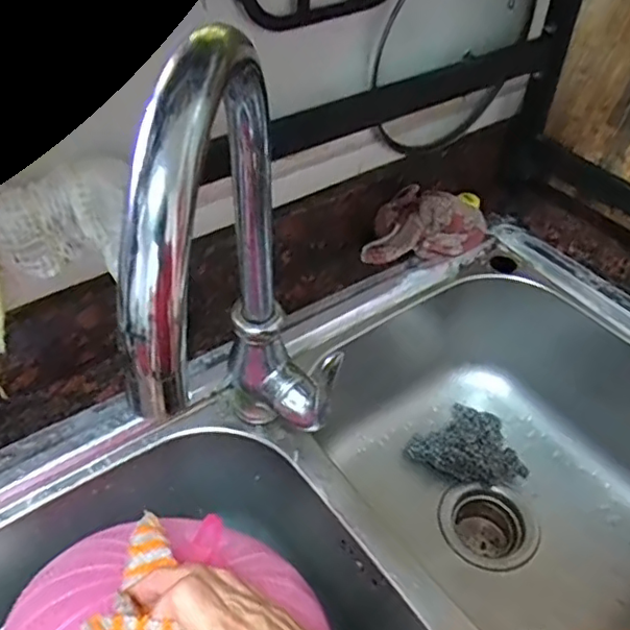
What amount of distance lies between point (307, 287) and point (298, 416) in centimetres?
22.1

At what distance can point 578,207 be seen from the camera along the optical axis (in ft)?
2.645

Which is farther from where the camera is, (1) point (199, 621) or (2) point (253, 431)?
(2) point (253, 431)

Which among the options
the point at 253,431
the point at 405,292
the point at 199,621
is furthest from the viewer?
the point at 405,292

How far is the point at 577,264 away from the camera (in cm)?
76.1

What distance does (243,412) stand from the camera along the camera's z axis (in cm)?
57.7

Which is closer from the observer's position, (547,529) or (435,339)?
(547,529)

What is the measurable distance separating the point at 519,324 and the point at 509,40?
1.090 feet

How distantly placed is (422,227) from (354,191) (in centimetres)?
9.5

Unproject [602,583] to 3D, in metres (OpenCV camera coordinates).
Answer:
(0.316, 0.295, 0.684)

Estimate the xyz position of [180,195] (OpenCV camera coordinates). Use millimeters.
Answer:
(-47, -42, 217)

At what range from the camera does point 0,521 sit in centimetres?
49.6

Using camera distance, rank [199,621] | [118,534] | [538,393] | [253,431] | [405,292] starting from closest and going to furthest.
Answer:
[199,621] < [118,534] < [253,431] < [405,292] < [538,393]

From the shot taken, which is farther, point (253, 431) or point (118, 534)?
point (253, 431)

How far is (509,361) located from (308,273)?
30.8cm

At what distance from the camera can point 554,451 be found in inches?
31.21

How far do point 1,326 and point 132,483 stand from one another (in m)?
0.218

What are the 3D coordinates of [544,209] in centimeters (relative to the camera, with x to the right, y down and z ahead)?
(31.5, -14.5, 85.4)

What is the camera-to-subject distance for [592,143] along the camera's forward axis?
0.782 metres

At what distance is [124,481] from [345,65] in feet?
1.493

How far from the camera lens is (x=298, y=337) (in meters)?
0.629

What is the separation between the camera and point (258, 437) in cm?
55.7

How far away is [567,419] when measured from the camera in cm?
78.3
